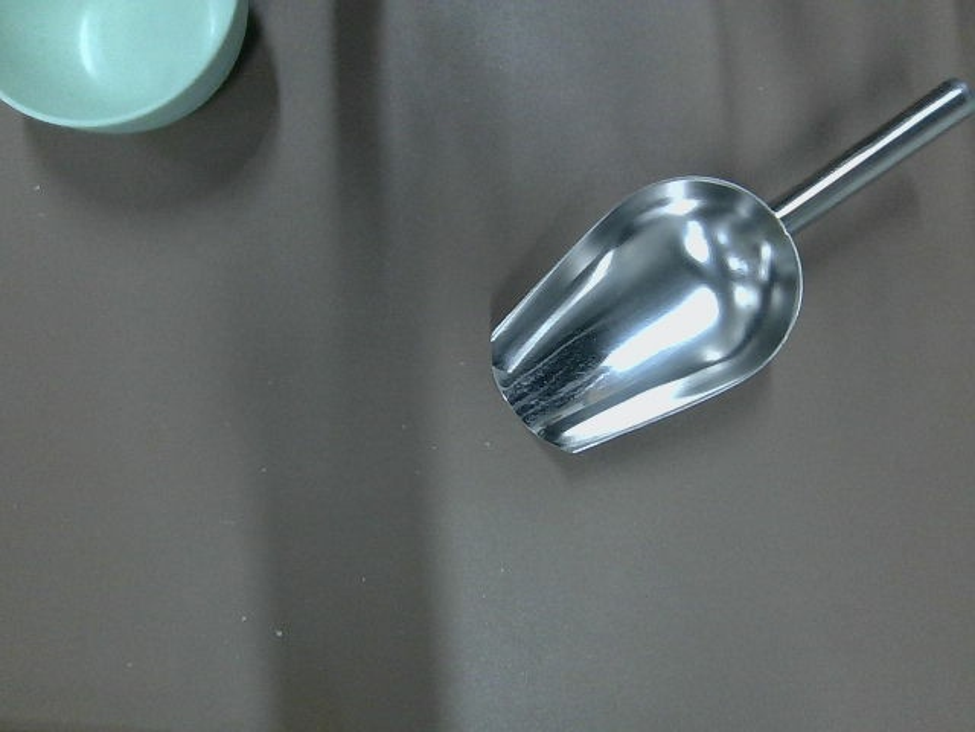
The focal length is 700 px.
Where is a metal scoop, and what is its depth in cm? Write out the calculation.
Location: (675, 298)
Edge pixels: (671, 180), (799, 308)
Span in the image = √((799 - 671)² + (308 - 180)²) = 181 px
Actual span ≈ 7.9 cm
Depth = focal length × actual span / span in the image = 700 × 7.9 / 181 = 30.6 cm
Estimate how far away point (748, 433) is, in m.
0.34
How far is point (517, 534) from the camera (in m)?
0.35
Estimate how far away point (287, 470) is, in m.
0.35
